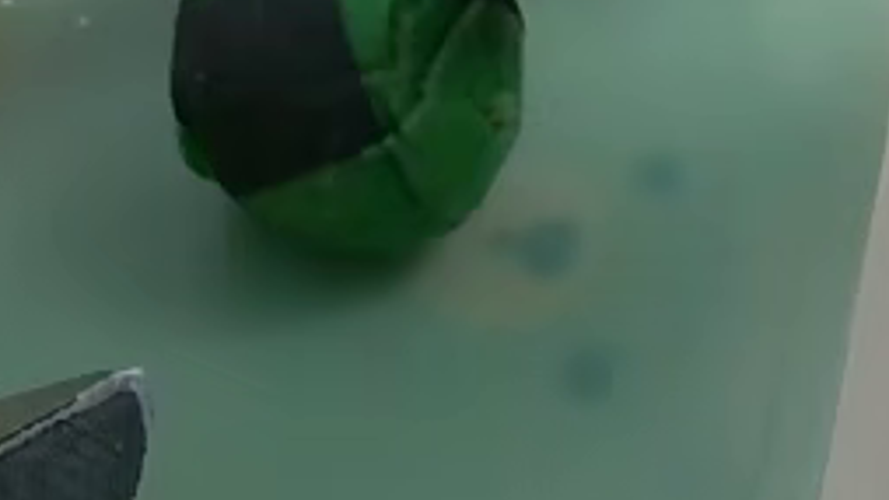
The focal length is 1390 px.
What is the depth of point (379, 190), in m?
0.22
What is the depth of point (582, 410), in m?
0.22
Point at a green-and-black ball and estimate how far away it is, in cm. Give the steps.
Position in the image: (348, 47)
Endpoints: (173, 82), (519, 82)
Apparent span = 519 - 173 = 346 px
True span ≈ 5.5 cm
Distance = focal length · true span / apparent span = 1390 · 5.5 / 346 = 22.1 cm
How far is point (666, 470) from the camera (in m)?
0.22
